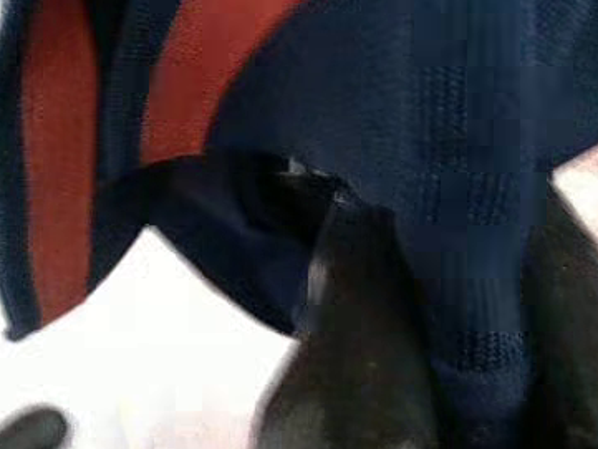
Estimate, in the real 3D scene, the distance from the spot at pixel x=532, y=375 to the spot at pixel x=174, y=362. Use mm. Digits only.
726

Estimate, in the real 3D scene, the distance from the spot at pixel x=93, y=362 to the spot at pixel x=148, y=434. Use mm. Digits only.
102

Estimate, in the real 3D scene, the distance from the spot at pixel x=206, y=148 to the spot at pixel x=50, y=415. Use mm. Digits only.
627

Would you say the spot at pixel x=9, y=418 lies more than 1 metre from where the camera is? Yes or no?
No

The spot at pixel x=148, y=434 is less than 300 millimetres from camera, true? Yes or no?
No

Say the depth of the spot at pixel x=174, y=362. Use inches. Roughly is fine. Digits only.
30

